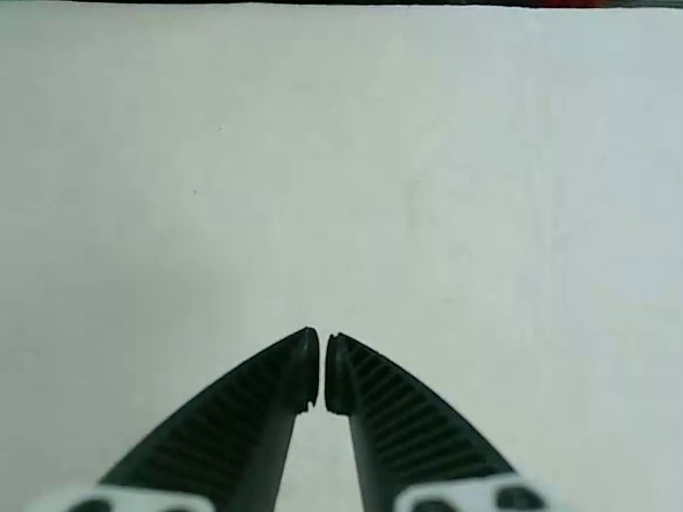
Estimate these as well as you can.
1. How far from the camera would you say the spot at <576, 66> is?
30 centimeters
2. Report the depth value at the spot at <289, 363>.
12 centimeters
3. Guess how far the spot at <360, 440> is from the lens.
10 centimeters
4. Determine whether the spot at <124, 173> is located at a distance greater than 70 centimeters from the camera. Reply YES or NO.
NO
